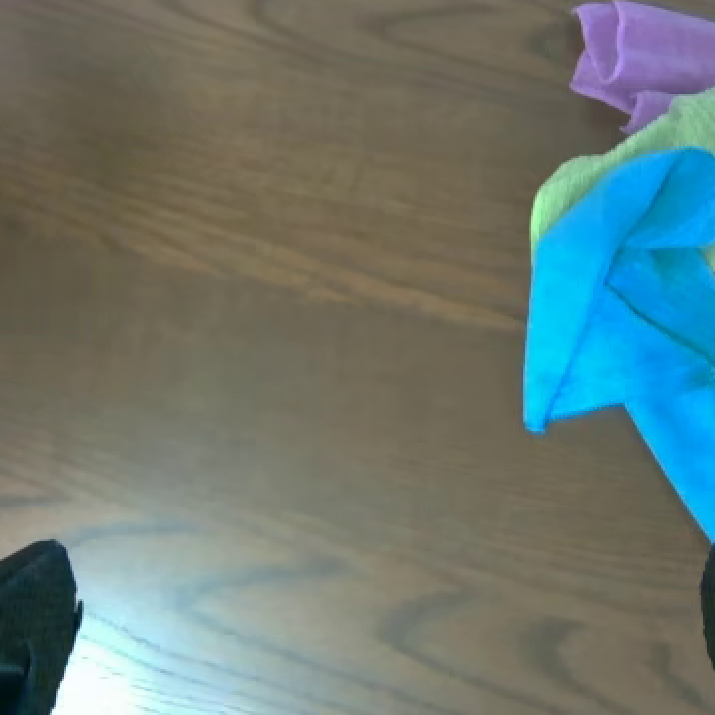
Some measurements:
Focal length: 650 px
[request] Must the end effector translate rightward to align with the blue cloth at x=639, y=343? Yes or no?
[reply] Yes.
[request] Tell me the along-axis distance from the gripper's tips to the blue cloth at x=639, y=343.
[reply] 32.1 cm.
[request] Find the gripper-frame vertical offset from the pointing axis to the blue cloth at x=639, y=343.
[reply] 10.1 cm down.
